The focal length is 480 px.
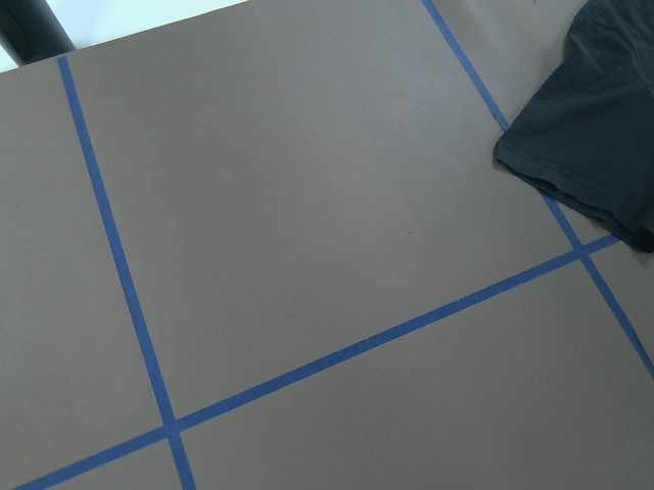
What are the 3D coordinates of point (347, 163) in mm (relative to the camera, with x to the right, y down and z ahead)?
(20, -84, 476)

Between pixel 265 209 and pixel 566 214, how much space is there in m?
0.296

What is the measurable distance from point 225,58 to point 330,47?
0.115 m

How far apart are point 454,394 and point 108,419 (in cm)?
29.0

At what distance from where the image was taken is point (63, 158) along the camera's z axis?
46.5 centimetres

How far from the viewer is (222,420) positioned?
15.54 inches

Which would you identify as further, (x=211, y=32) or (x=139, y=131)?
(x=211, y=32)

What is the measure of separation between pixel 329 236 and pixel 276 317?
0.092 m

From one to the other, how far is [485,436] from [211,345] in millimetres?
246

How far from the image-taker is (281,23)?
1.736ft

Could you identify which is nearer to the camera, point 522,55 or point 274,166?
point 274,166

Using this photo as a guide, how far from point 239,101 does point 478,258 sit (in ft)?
0.947

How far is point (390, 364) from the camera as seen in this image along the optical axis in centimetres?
41.5

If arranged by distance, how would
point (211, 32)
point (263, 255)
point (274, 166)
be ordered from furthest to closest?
point (211, 32) → point (274, 166) → point (263, 255)

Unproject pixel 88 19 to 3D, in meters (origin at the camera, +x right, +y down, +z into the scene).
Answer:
(-0.311, -0.297, 0.615)

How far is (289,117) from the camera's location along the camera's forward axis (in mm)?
490

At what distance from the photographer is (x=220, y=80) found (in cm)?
50.2

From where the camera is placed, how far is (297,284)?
0.434 metres

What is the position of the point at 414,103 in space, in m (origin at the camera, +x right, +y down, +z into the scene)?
(0.092, -0.153, 0.503)

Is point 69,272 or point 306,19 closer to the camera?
point 69,272

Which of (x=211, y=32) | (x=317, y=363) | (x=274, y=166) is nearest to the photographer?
(x=317, y=363)

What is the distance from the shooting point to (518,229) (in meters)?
0.461

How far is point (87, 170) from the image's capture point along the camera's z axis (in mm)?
462
